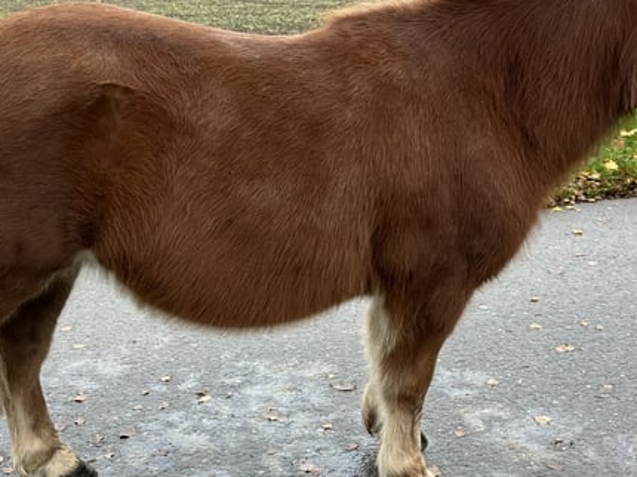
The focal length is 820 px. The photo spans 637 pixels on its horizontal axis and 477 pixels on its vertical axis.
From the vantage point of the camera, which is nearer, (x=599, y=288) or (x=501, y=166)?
(x=501, y=166)

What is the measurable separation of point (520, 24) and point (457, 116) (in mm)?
435

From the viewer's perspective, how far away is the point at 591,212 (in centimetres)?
615

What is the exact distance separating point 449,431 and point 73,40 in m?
2.28

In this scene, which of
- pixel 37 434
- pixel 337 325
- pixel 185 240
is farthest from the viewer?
pixel 337 325

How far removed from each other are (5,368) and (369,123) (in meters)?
1.67

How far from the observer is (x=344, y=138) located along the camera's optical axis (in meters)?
2.81

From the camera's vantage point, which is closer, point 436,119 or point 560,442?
point 436,119

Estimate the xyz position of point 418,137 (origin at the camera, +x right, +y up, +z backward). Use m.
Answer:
(0.35, 0.35, -2.85)

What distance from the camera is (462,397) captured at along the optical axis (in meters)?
3.95

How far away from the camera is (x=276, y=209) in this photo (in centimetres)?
277

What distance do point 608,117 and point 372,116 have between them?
3.03ft

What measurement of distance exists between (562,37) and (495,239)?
30.4 inches

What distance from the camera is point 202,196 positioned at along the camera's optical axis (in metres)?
2.73

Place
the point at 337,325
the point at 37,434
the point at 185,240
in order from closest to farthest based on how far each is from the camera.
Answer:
the point at 185,240 → the point at 37,434 → the point at 337,325

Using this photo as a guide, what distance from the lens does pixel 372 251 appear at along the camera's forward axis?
2933mm

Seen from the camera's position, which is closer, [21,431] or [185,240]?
[185,240]

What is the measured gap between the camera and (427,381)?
3162mm

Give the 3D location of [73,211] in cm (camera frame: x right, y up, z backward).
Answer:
(-80, 9, -272)

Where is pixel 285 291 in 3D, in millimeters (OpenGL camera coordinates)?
(-115, -182, -2875)

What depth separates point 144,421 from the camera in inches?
148

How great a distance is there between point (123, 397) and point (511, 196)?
6.90 feet

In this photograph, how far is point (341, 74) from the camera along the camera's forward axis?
9.43 ft
